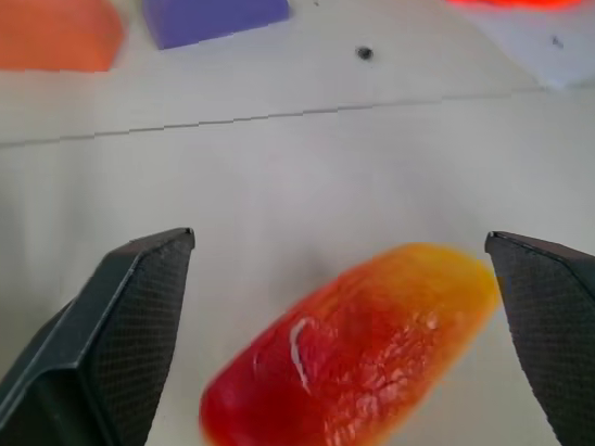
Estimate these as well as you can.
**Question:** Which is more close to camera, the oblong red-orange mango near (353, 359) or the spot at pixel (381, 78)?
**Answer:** the oblong red-orange mango near (353, 359)

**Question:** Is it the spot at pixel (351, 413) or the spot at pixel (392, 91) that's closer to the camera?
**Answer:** the spot at pixel (351, 413)

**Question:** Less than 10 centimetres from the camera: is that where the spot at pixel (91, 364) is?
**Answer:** yep

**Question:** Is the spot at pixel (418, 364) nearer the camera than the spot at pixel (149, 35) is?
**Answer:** yep

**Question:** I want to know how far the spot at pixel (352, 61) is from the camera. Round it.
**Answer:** around 29 centimetres

